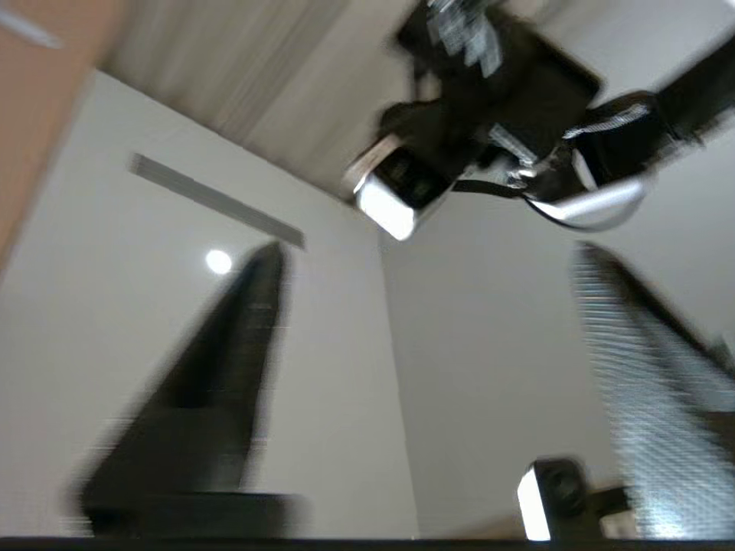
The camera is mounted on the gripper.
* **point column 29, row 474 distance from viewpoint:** 1.4m
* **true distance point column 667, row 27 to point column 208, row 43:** 1.8m
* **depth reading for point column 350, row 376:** 2.2m
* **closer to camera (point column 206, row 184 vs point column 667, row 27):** point column 667, row 27
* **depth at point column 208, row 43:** 2.2m
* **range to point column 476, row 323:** 2.1m
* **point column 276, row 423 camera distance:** 1.9m
